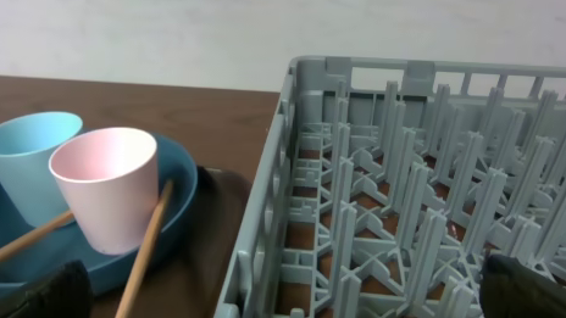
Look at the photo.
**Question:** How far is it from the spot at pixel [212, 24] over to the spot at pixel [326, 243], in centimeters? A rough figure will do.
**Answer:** 40

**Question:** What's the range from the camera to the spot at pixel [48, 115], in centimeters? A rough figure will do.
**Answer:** 35

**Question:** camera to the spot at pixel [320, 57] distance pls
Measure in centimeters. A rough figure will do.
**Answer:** 46

